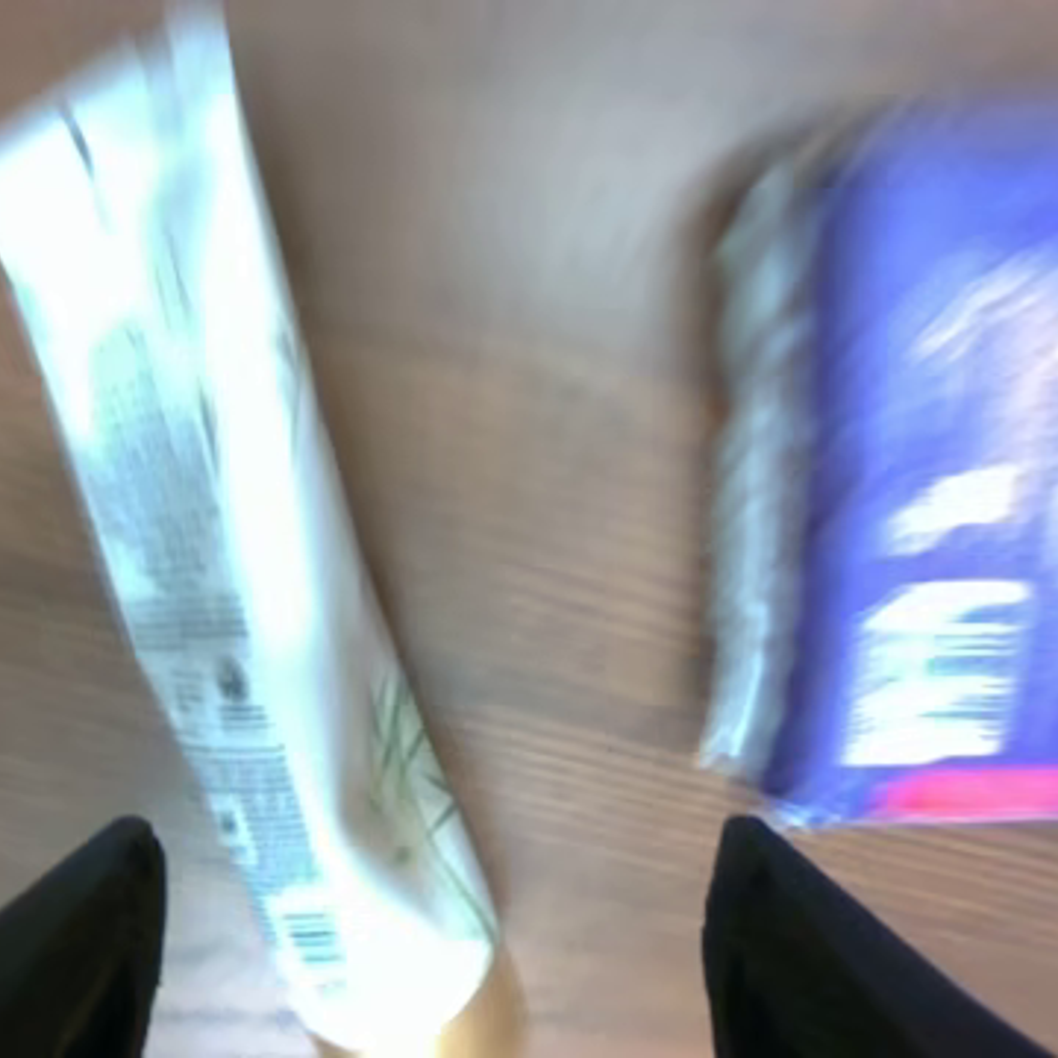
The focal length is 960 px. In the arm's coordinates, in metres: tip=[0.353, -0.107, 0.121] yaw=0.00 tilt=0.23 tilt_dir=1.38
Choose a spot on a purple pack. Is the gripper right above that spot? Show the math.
Purple pack: pixel (1053, 636)
Spot straight below the gripper: (392, 557)
Gap right in the image ≈ 0.112 m
Gap up in the image ≈ 0.002 m
Image right, in the arm's axes = (cos(yaw), sin(yaw)) = (cos(0.00), sin(0.00)) = (1.000, 0.000)
Image up, in the arm's axes = (-sin(yaw), cos(yaw)) = (0.000, 1.000)
Move = gap right * image right + gap up * image up = 0.112 * (1.000, 0.000) + 0.002 * (0.000, 1.000) = (0.112, 0.002) m
Goal = tip + move = (0.353, -0.107) + (0.112, 0.002) = (0.465, -0.105) m
Length of the move = sqrt(0.112^2 + 0.002^2) = 0.112 m
Lined up (within 0.02 m)? 0.112 >= 0.02, so no
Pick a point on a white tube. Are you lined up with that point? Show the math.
White tube: pixel (113, 186)
Spot straight below the gripper: (392, 557)
Gap right in the image ≈ -0.051 m
Gap up in the image ≈ 0.075 m
Image right, in the arm's axes = (cos(yaw), sin(yaw)) = (cos(0.00), sin(0.00)) = (1.000, 0.000)
Image up, in the arm's axes = (-sin(yaw), cos(yaw)) = (0.000, 1.000)
Move = gap right * image right + gap up * image up = -0.051 * (1.000, 0.000) + 0.075 * (0.000, 1.000) = (-0.051, 0.075) m
Goal = tip + move = (0.353, -0.107) + (-0.051, 0.075) = (0.302, -0.032) m
Length of the move = sqrt((-0.051)^2 + 0.075^2) = 0.091 m
Lined up (within 0.02 m)? 0.091 >= 0.02, so no
